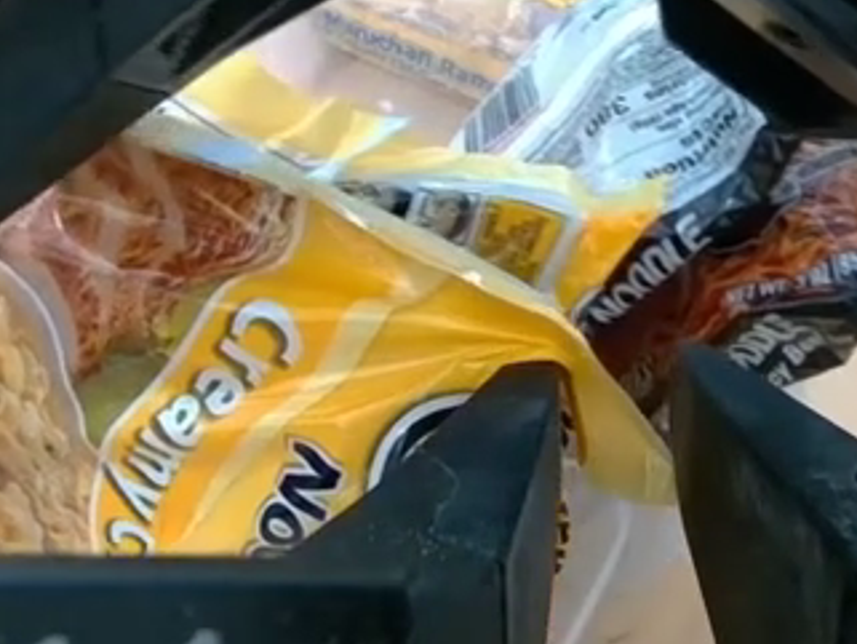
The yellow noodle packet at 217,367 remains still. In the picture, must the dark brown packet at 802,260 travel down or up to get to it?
down
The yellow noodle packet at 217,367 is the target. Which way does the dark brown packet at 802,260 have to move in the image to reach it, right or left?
left
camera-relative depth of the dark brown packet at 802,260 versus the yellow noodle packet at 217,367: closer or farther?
farther
